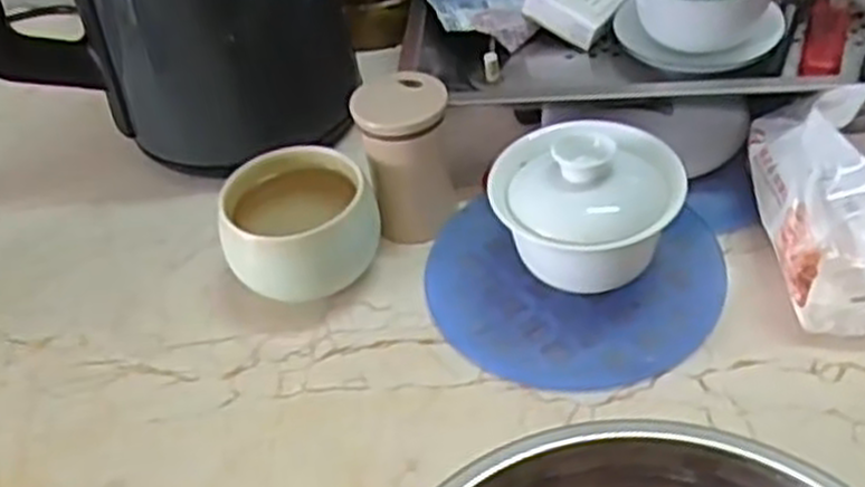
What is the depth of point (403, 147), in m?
0.47
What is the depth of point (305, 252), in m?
0.44
